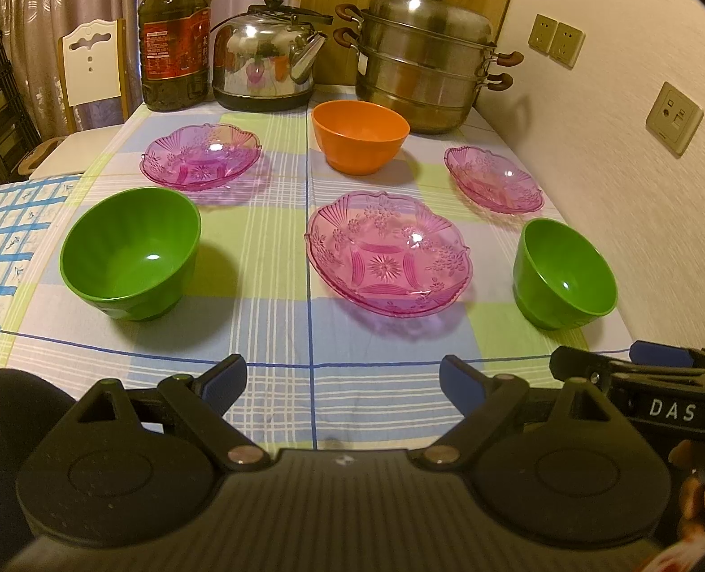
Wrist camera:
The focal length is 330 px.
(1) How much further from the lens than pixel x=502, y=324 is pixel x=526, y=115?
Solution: about 262 millimetres
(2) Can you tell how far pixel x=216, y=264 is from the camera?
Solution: about 363 millimetres
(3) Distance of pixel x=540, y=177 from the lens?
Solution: about 610 millimetres
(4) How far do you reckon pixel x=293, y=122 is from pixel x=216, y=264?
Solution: about 378 millimetres
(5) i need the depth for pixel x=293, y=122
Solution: about 595 millimetres
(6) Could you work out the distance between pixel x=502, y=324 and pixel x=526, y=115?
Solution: about 560 millimetres
